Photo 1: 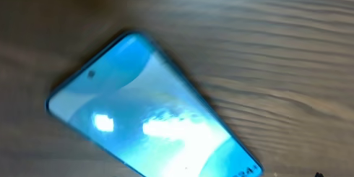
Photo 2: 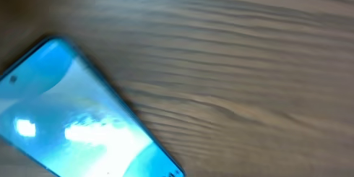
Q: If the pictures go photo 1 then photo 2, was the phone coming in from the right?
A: yes
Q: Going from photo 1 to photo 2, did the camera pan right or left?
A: right
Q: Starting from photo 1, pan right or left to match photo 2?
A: right
